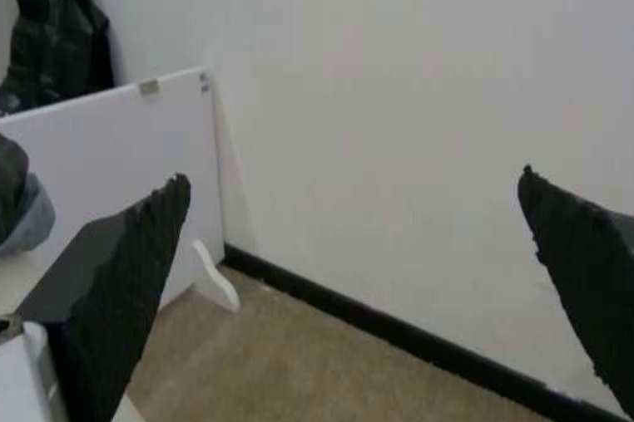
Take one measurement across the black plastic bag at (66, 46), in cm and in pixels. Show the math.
True size ≈ 27.8 cm
Opposite edges: (10, 41), (109, 51)
Size in pixels = √((109 − 10)² + (51 − 41)²) = 100 px
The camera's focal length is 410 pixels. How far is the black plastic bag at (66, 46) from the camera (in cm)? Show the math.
Distance = focal length × true size ÷ size in pixels = 410 × 27.8 ÷ 100 = 114.0 cm
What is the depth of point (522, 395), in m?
0.80
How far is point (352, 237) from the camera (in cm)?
91.7
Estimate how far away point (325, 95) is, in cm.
86.1
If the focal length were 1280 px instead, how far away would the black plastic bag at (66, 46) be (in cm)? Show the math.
Distance = focal length × true size ÷ size in pixels = 1280 × 27.8 ÷ 100 = 355.8 cm
